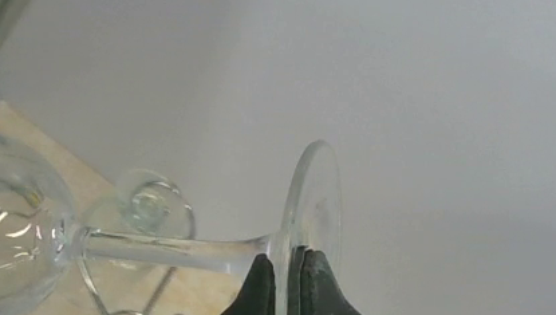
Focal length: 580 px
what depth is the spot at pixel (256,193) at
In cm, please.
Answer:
82.1
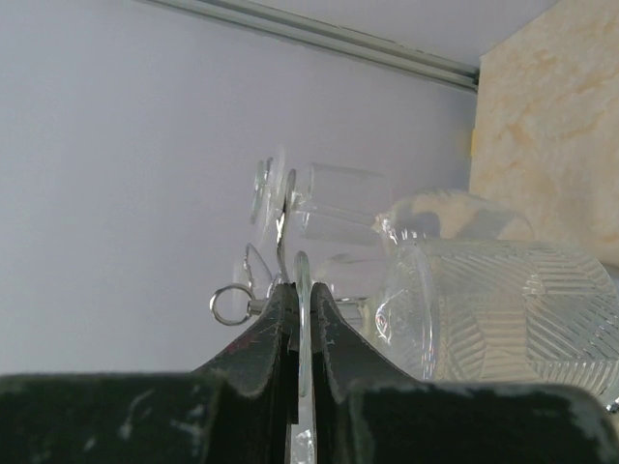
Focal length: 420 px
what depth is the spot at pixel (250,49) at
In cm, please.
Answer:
63.8
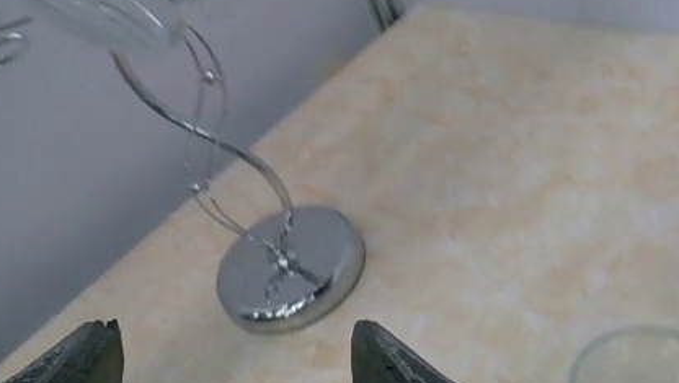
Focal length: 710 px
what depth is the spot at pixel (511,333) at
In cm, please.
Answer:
53.7
